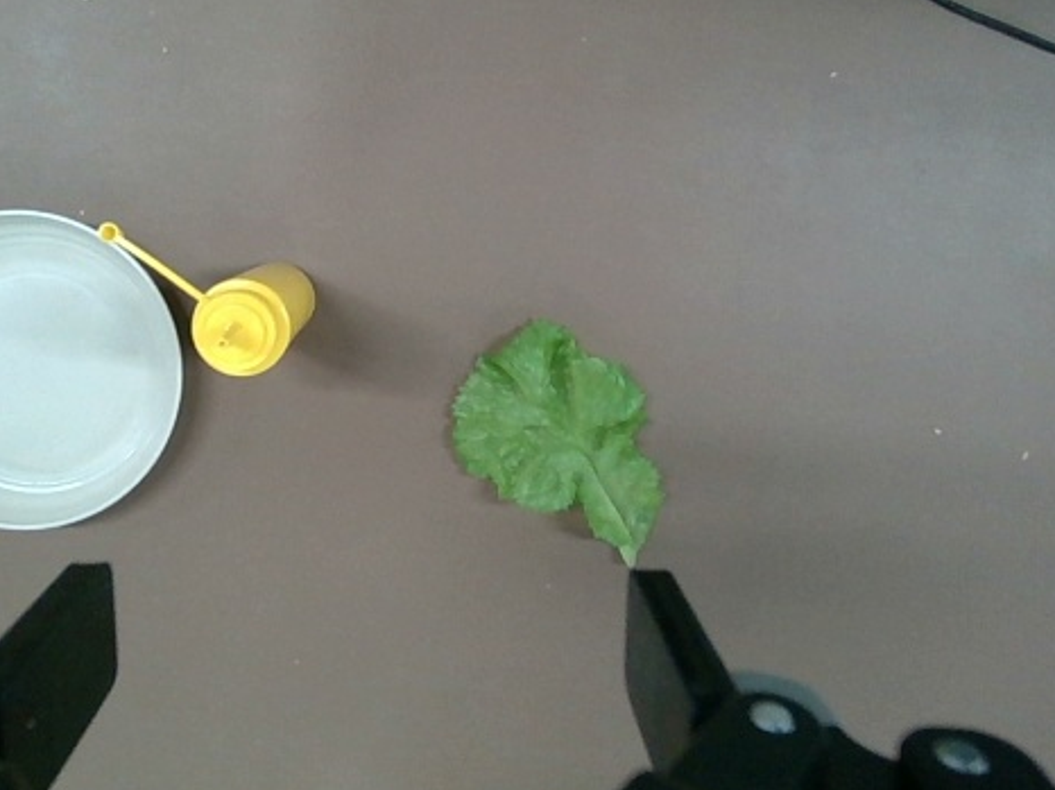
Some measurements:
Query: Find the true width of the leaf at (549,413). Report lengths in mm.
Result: Around 142 mm.
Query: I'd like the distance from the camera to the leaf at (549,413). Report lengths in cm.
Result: Around 56.6 cm.
